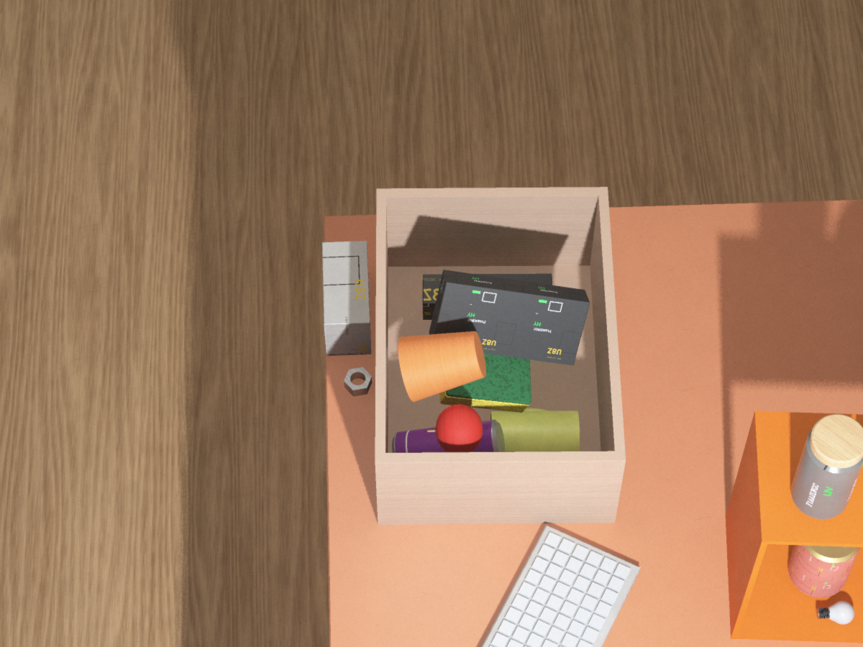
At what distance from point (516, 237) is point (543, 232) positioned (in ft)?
0.121

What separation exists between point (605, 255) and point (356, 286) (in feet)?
1.090

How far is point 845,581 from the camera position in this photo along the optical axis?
2.544m

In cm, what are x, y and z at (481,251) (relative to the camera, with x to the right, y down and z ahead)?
(6.7, -9.6, 278.9)

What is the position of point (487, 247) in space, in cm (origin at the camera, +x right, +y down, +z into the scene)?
(7.6, -10.2, 278.1)

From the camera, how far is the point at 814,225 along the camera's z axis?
9.381 feet

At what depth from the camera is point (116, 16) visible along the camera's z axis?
3.938m

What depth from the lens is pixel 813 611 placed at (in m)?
2.550

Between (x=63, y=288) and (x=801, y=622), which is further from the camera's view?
(x=63, y=288)

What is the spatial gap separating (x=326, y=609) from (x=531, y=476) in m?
0.886

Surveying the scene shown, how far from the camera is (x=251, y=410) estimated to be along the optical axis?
349.1cm

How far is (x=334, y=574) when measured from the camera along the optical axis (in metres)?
2.582

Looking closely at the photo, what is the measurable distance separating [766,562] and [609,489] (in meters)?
0.226

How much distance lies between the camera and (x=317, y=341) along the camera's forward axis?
3563mm

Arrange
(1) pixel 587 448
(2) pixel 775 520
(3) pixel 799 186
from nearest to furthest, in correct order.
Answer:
(2) pixel 775 520 → (1) pixel 587 448 → (3) pixel 799 186

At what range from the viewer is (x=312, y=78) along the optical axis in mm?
3861

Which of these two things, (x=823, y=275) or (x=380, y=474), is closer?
(x=380, y=474)

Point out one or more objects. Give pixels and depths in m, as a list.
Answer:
- jar [828, 466]: 2.216 m
- nut [356, 375]: 2.723 m
